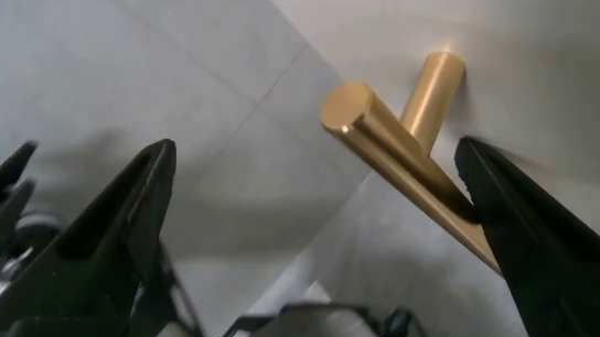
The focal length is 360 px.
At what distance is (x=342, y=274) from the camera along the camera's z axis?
90.0 cm

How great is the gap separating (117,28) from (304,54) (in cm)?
29.4

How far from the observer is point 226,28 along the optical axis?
21.04 inches

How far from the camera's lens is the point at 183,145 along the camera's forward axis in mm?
636

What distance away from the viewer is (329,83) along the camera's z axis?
26.57 inches

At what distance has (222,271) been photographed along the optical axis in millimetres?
874

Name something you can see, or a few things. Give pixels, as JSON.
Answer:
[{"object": "handle", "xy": [390, 138]}]

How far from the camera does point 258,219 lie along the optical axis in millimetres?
819

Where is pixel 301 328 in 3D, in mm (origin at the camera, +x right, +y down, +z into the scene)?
(2, 252, 570)

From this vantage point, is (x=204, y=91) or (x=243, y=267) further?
(x=243, y=267)

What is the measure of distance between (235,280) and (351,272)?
0.952 feet

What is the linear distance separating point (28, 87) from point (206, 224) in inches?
15.91

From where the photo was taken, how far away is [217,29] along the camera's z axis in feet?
1.740

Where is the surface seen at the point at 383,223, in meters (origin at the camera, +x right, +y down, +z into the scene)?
(0.200, 0.131, 0.877)

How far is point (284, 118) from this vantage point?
687mm

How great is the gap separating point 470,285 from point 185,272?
1.993 feet

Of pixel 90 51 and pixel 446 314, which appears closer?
pixel 90 51
